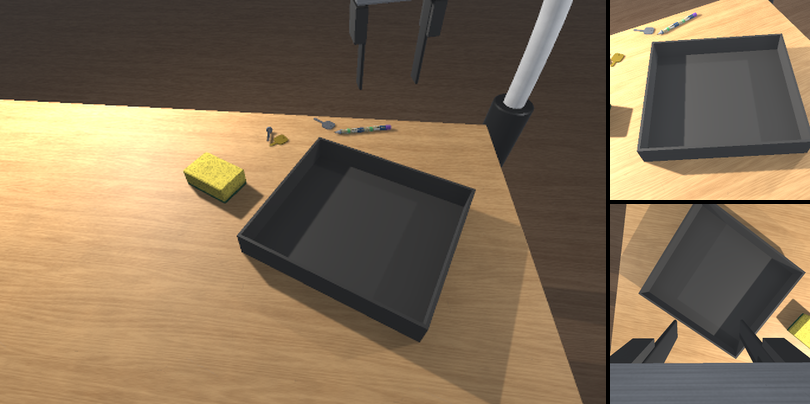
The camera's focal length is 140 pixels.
Q: The tray at (719,277): more than 17 cm from the lens or not?
A: yes
Q: For this image, is the spot at pixel (752,312) less than 60 cm away from the camera?
A: yes
Q: What depth does the camera see the spot at pixel (667,280) at? [centimeters]
A: 40.4
Q: Estimate, in the real 3D scene, the distance from the tray at (719,277) to the spot at pixel (752,312). [centimeters]
A: 13.9
Q: What distance is the spot at pixel (791,271) from the camera at? [centimeters]
A: 38.8
